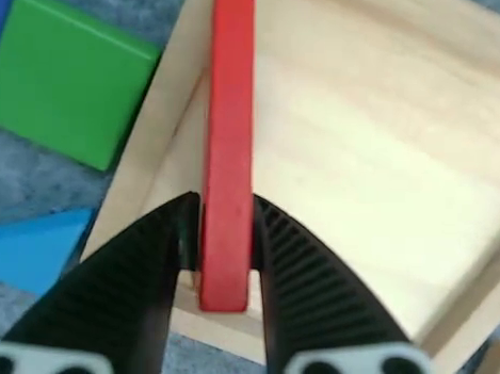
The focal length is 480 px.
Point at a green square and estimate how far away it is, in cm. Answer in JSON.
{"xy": [69, 76], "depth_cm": 11.8}
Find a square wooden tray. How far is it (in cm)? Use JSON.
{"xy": [408, 120], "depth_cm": 12.9}
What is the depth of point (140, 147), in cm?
12.5
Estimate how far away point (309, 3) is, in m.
0.118
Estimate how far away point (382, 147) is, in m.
0.132
